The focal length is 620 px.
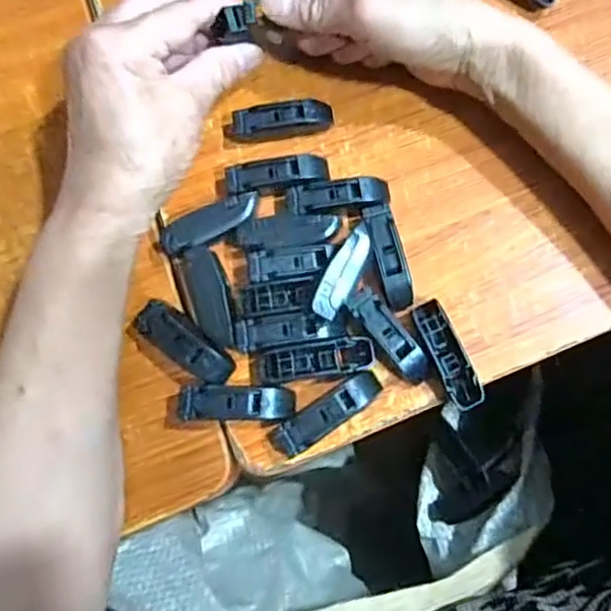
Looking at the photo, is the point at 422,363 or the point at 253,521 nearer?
the point at 422,363

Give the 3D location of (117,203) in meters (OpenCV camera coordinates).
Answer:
(-0.088, -0.049, 0.302)

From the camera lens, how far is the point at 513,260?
12.98 inches

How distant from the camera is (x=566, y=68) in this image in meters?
0.282

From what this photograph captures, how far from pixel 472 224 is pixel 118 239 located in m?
0.183

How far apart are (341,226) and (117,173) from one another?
117mm

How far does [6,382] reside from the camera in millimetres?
296

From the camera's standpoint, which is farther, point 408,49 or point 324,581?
point 324,581

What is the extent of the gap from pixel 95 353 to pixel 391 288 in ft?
0.472

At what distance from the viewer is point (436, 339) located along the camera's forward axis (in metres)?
0.315

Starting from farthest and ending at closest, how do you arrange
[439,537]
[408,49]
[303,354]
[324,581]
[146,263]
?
[324,581], [439,537], [146,263], [303,354], [408,49]

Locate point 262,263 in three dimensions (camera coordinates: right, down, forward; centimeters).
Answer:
(-2.1, -2.3, 32.8)

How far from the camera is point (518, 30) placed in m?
0.283

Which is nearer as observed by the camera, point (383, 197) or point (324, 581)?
point (383, 197)

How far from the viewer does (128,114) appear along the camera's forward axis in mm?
299

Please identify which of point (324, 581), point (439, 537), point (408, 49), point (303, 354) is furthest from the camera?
point (324, 581)

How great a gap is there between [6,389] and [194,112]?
151mm

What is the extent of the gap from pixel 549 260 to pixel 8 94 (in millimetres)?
335

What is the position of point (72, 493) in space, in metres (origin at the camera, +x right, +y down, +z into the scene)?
(-0.099, 0.079, 0.299)

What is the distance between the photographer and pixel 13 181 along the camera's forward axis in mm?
374

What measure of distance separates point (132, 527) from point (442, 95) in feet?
0.920

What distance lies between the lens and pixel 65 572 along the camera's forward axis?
0.293m

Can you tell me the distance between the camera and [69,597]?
0.293m
